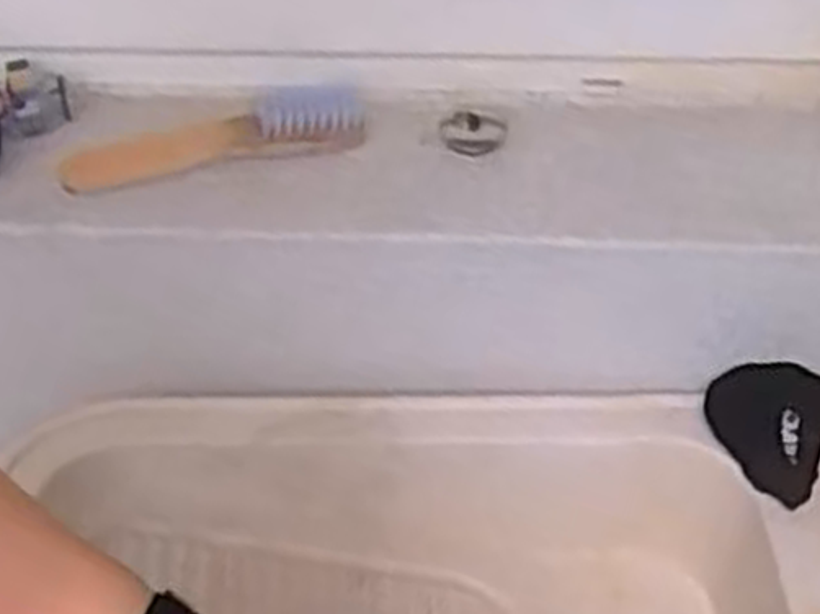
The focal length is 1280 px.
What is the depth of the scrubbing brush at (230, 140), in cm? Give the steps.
Opposite edges: (61, 163), (364, 112)
Physical size across the view ≈ 20.5 cm
Size in pixels = √((364 - 61)² + (163 - 112)²) = 307 px
Depth = focal length · physical size / size in pixels = 1280 · 20.5 / 307 = 85.5 cm
